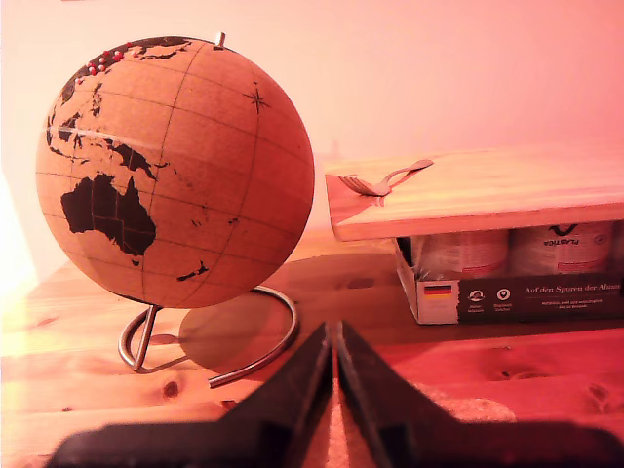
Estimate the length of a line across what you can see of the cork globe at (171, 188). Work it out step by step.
True span ≈ 22.4 cm
Edges: (143, 302), (208, 42)
Apparent span = sqrt((208 - 143)^2 + (302 - 42)^2) = 268 px
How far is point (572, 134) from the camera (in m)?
0.70
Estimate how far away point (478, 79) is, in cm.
66.7
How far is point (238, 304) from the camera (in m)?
0.58
